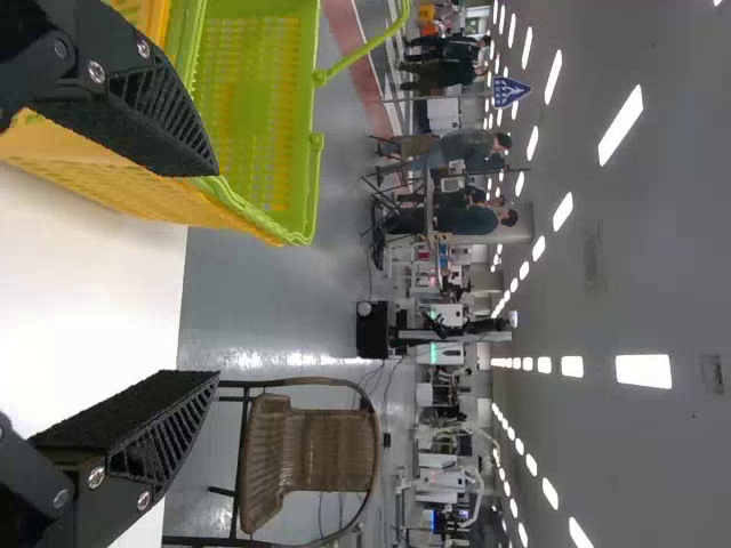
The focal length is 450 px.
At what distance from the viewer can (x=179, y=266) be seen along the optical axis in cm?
61.4

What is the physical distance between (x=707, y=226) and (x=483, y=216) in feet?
8.99

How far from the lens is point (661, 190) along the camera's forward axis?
12.036ft

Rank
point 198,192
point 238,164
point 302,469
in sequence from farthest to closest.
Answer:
point 302,469, point 238,164, point 198,192

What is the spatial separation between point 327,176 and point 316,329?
4.199 feet

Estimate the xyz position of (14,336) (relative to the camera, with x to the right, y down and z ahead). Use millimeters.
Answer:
(-312, 57, 391)

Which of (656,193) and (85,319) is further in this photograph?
(656,193)

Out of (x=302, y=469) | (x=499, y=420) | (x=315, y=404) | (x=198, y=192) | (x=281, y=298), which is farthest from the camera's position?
(x=499, y=420)

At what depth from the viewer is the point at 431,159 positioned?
5328mm

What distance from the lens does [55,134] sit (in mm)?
316

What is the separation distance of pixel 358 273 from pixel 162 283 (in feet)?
13.57

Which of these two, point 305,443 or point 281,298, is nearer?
point 305,443

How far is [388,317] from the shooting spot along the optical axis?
4645mm

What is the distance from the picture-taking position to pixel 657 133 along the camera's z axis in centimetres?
373.1

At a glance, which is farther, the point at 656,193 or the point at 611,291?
the point at 611,291

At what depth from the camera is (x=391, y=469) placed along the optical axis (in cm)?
647.6

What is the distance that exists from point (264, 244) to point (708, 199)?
2.95 meters

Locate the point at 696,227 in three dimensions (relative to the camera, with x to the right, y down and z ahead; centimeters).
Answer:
(231.7, -31.2, 317.4)

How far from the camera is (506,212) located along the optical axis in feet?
18.90

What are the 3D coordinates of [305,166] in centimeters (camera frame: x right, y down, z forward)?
(-7.6, -12.4, 52.9)

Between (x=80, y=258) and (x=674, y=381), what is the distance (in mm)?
4189

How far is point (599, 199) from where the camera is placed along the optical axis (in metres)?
5.13

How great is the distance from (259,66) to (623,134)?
475.6 centimetres
